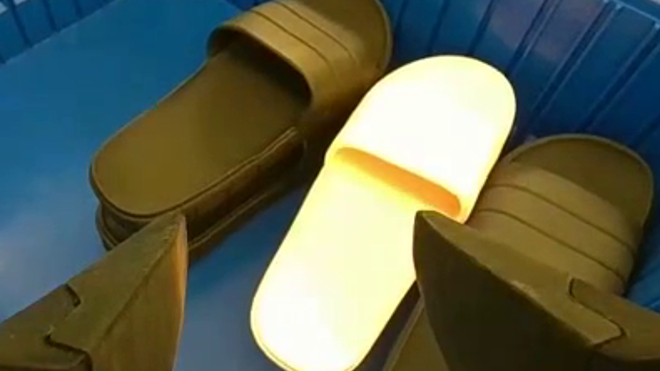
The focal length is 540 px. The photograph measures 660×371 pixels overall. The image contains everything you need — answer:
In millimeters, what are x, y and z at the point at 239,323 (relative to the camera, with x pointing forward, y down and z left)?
(396, 99, 66)

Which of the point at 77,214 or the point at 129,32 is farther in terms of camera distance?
the point at 129,32

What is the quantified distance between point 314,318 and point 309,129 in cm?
12.7

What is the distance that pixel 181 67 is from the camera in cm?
52.1

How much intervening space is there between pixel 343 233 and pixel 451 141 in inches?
3.62

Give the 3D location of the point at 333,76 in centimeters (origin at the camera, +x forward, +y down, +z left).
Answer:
(36.3, -7.3, -0.1)

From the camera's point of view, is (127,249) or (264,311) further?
(264,311)

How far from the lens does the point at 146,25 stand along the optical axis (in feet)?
1.790

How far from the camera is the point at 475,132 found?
1.217ft

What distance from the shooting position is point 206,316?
1.294ft

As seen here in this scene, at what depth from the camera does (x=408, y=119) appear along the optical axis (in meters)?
0.369

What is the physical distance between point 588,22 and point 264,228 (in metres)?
0.268

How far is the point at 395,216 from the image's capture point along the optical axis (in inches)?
14.11

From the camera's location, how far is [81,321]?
6.1 centimetres

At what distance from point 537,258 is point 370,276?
3.76 inches

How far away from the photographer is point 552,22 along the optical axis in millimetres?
373
